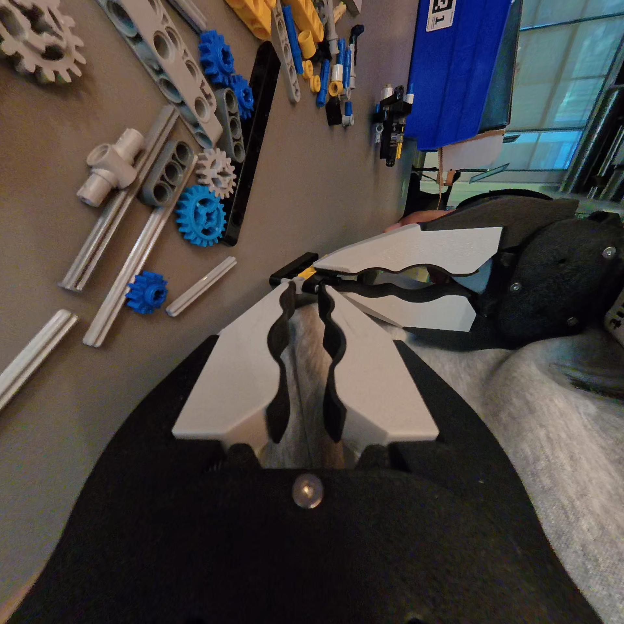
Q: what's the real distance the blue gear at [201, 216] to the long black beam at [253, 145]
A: 4.5 centimeters
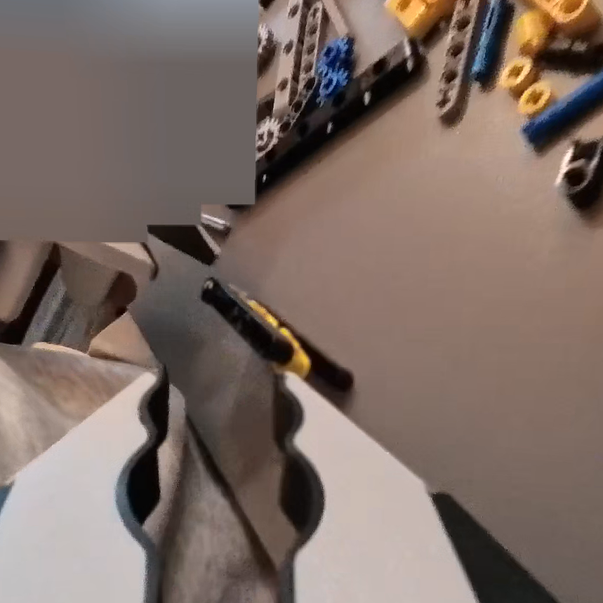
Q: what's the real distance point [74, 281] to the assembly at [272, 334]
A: 11.7 centimeters
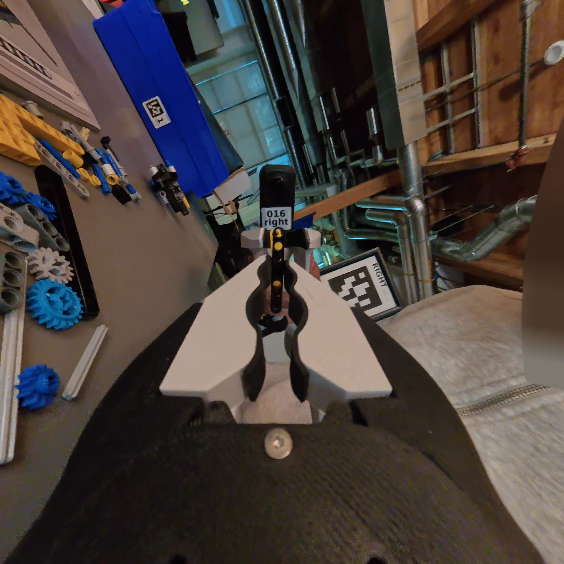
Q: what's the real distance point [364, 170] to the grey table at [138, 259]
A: 415.6 centimeters
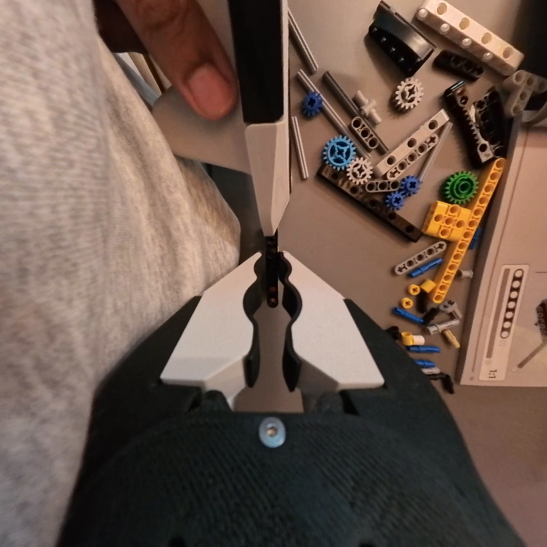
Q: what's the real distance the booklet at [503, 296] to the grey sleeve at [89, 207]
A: 24.8 centimeters
